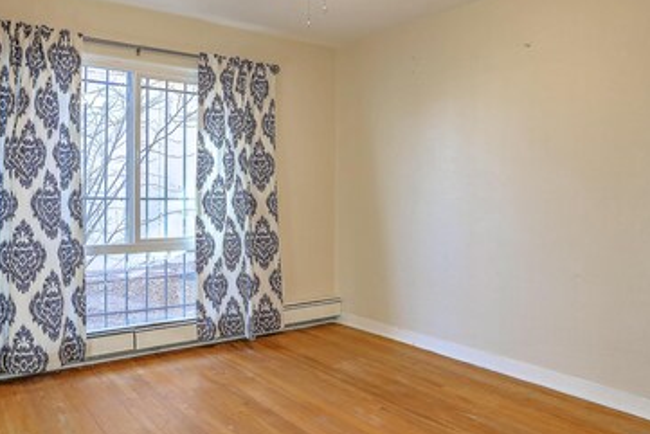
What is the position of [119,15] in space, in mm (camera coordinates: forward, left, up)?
(3656, 1452, 1423)

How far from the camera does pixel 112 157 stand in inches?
147

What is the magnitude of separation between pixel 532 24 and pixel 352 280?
250 centimetres

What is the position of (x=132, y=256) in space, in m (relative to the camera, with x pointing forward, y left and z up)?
(3.88, 1.42, -0.29)

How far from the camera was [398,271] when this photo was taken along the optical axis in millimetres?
4368

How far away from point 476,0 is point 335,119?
1636mm

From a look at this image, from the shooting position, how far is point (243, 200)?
420 centimetres

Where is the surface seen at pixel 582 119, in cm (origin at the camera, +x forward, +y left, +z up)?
(322, -150, 58)

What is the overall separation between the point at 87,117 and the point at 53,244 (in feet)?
2.97

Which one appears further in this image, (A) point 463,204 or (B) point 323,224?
(B) point 323,224

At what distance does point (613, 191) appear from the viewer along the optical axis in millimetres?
3112

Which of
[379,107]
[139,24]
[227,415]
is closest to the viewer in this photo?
[227,415]

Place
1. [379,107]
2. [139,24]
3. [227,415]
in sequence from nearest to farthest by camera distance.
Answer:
[227,415], [139,24], [379,107]

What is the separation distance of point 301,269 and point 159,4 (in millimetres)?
2413

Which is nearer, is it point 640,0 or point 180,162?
point 640,0

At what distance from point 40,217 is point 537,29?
10.9ft

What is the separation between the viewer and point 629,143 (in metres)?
3.03

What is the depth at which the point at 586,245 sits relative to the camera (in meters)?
3.25

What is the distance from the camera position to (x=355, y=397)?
3.19m

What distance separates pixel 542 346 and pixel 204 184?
2576mm

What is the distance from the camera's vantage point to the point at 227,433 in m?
2.67

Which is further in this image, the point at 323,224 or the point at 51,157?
the point at 323,224

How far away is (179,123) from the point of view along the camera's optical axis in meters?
4.06
